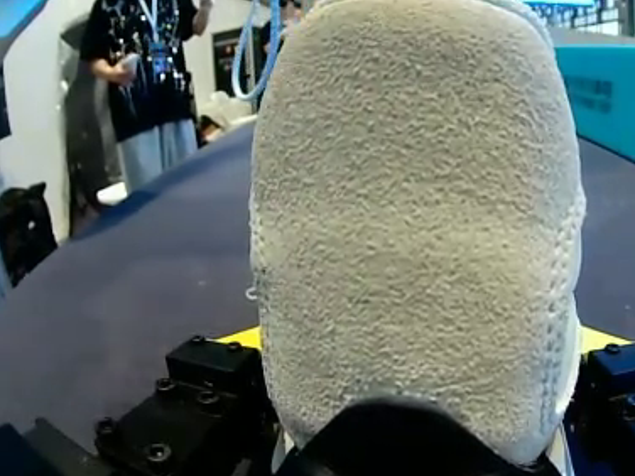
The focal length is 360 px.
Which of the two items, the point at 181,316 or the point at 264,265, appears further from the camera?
the point at 181,316

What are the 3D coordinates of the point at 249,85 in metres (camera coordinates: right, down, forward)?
(-0.978, -1.897, 4.267)

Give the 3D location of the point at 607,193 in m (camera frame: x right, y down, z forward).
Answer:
(0.248, -0.033, 0.232)

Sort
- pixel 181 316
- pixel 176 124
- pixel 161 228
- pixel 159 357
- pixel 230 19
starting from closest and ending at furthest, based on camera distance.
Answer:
pixel 159 357 < pixel 181 316 < pixel 161 228 < pixel 176 124 < pixel 230 19

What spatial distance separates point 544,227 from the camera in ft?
0.160

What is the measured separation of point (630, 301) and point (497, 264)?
148 mm

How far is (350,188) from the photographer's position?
2.27 inches

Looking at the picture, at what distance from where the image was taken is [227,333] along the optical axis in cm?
17.4

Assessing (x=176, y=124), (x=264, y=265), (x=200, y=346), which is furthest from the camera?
(x=176, y=124)

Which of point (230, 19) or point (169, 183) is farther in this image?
point (230, 19)

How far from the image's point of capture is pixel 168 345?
0.562 ft

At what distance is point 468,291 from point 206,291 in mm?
187

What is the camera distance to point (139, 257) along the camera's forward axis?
0.872 feet

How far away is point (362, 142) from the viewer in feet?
0.184

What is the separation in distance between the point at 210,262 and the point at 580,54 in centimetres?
52.7

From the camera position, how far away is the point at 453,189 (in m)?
0.051

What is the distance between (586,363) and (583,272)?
0.401ft

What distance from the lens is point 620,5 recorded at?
293.8 centimetres

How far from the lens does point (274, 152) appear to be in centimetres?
6.4

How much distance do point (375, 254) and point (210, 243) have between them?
234 millimetres

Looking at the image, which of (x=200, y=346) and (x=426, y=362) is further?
(x=200, y=346)

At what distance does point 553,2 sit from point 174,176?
1651 mm

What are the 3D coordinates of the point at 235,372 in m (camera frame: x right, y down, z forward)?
(-0.021, 0.031, 0.079)
